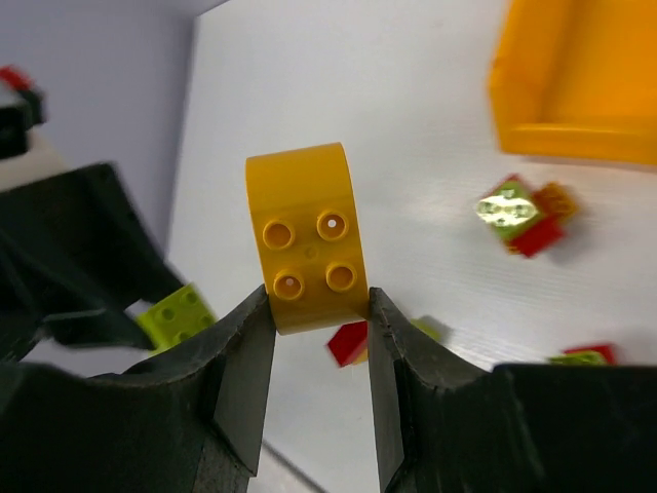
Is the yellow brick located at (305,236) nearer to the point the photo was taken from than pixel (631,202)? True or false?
True.
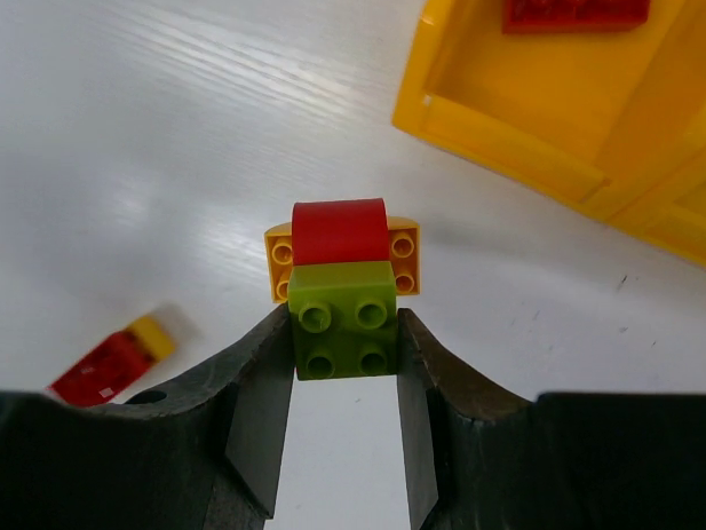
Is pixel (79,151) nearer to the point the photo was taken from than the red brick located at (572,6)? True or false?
False.
